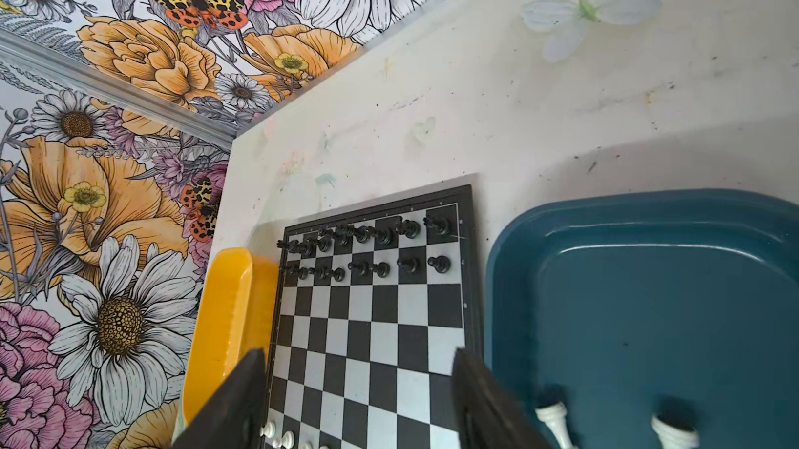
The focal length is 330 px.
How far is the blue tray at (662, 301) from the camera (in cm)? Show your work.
Physical span ≈ 13.2 cm
Edges: (660, 192), (660, 412)
Apparent span = 412 − 192 = 220 px
Depth = focal length × physical span / apparent span = 330 × 13.2 / 220 = 19.8 cm
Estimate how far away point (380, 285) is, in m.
0.362
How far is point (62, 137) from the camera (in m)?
0.668
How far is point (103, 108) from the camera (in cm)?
72.7
